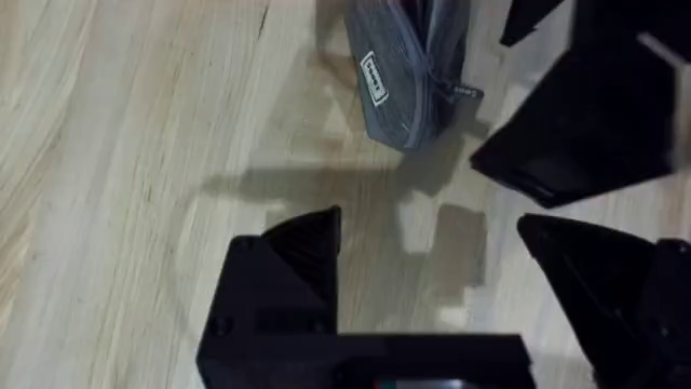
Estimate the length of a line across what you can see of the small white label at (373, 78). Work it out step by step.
Actual size ≈ 3.9 cm
Endpoints: (366, 56), (382, 103)
Size in the image = √((382 - 366)² + (103 - 56)²) = 50 px
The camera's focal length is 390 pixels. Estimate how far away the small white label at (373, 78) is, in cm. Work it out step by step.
Distance = focal length · actual size / size in the image = 390 · 3.9 / 50 = 30.4 cm
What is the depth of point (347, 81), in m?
0.346
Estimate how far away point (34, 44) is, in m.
0.333
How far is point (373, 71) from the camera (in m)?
0.303
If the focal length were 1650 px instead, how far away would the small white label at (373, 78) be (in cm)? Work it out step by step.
Distance = focal length · actual size / size in the image = 1650 · 3.9 / 50 = 128.7 cm
